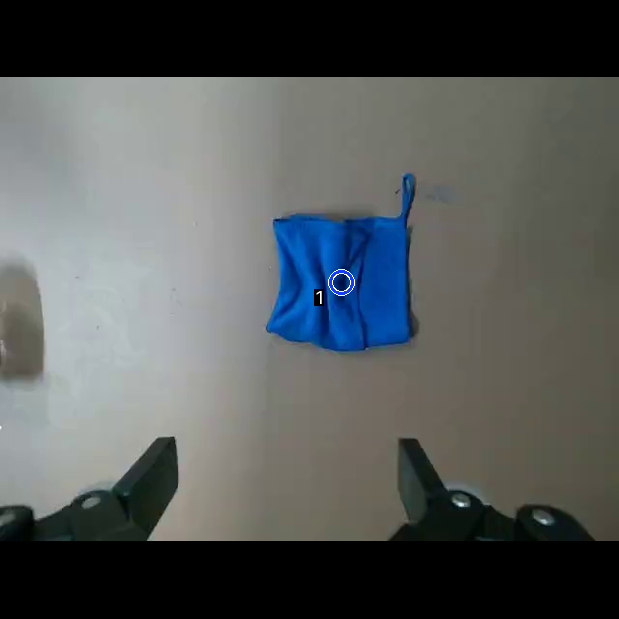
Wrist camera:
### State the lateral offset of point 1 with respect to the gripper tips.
right 4.0cm

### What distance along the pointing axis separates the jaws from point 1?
approx. 26.3cm

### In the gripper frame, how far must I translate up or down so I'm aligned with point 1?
up 5.5cm

